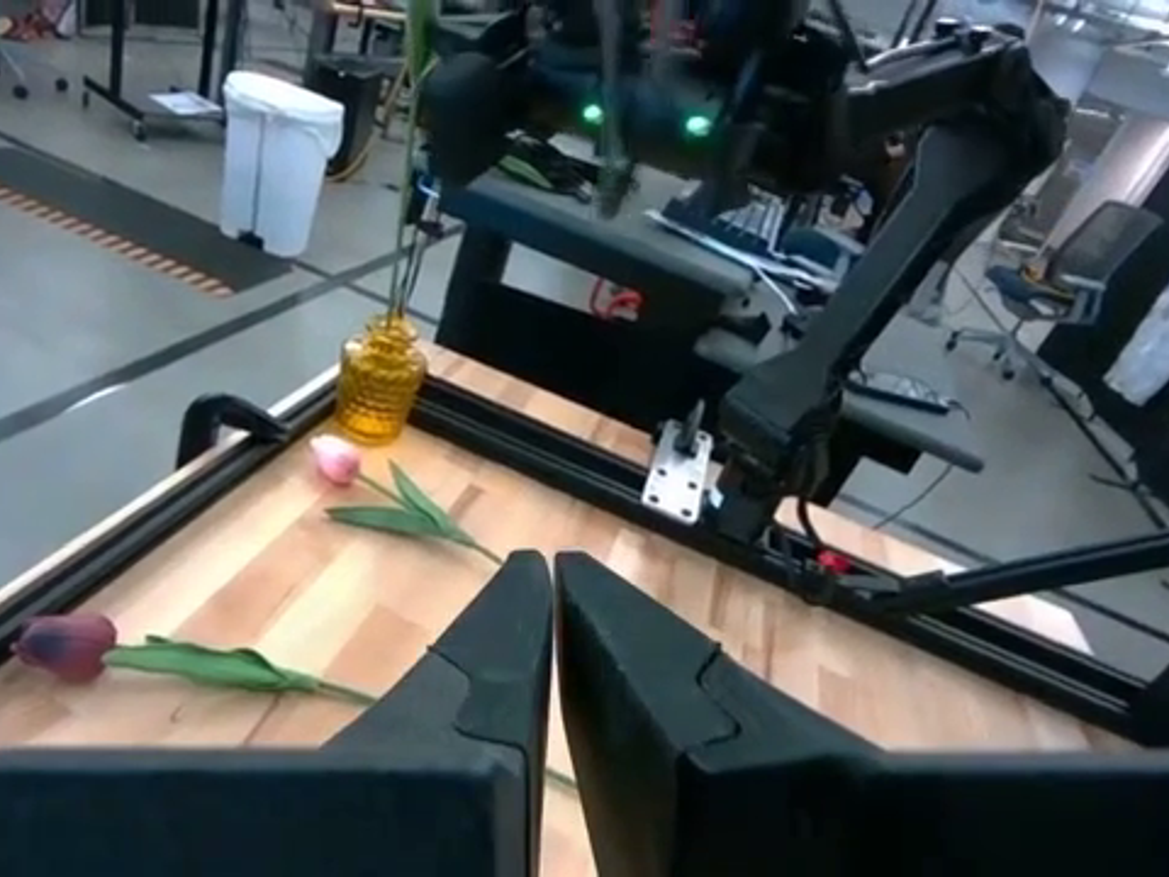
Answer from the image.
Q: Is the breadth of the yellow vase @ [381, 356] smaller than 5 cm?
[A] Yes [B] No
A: B
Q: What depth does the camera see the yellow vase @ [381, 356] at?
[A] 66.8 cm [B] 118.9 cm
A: A
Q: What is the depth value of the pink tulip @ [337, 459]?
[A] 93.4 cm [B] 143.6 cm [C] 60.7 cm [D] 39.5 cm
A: C
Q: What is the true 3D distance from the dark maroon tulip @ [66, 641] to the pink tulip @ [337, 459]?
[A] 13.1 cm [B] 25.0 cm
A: B
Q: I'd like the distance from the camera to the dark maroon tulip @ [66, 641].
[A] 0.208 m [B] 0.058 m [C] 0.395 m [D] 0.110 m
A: C
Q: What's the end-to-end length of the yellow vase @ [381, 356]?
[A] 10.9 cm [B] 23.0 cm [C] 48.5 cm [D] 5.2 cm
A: A
